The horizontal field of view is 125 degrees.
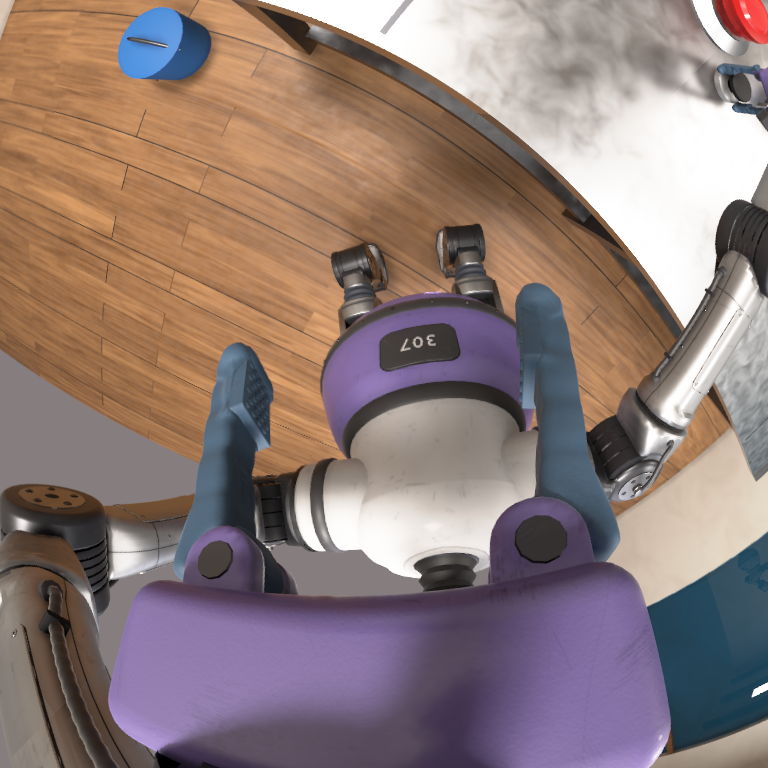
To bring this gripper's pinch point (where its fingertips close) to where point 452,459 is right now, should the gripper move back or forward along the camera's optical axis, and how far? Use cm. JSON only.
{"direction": "forward", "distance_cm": 24.2}

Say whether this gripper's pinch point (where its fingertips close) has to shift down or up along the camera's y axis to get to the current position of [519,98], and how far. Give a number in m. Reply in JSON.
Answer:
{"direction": "up", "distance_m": 0.385}

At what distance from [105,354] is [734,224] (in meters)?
2.531

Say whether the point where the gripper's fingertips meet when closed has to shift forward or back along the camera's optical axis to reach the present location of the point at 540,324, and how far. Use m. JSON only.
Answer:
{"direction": "back", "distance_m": 0.034}

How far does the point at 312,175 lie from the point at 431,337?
3.351ft

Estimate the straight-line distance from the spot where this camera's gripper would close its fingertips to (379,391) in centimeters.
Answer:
34.7

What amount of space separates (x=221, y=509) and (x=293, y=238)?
1.418 meters

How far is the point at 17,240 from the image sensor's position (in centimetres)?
113.3

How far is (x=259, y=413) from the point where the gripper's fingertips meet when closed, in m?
0.054

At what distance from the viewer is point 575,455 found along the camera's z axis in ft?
0.213

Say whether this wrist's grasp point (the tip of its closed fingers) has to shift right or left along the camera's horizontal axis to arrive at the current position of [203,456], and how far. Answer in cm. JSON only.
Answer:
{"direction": "left", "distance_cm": 5.3}

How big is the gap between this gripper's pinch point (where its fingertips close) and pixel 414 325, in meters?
0.408

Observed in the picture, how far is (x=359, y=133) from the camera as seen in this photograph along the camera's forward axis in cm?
104.7

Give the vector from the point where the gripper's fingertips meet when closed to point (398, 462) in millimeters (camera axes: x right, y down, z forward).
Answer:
(17, 106, 260)

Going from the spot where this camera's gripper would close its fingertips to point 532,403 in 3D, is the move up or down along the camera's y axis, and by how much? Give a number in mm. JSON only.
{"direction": "down", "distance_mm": 23}

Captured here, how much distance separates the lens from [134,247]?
1.281m

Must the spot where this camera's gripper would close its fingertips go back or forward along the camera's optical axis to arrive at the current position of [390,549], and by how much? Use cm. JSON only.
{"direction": "forward", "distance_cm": 22.9}

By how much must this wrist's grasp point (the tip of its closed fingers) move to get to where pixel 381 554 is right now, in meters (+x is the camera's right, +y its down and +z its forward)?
(-0.003, 0.215, 0.242)

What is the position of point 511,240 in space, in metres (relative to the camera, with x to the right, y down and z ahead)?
(0.521, -0.587, 1.294)

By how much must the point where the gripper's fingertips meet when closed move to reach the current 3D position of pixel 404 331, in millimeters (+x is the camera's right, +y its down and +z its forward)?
(31, -62, 391)
